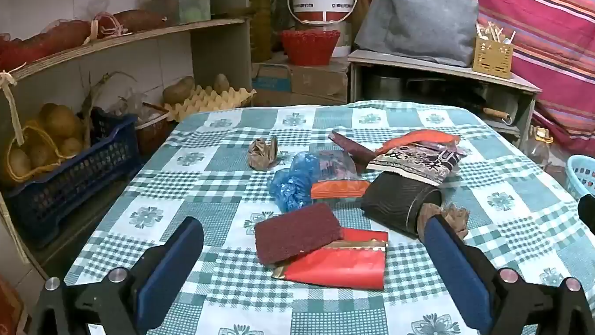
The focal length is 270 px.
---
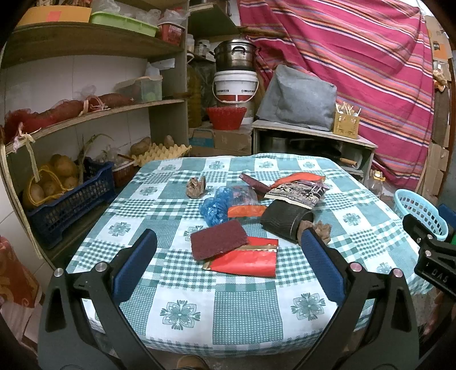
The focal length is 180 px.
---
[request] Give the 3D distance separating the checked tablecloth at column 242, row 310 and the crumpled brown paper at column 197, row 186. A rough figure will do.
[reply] approx 0.27 metres
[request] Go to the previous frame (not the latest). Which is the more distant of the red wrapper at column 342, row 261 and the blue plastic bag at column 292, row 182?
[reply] The blue plastic bag is further away.
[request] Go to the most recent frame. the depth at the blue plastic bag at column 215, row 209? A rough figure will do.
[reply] The blue plastic bag at column 215, row 209 sits about 0.30 metres away.
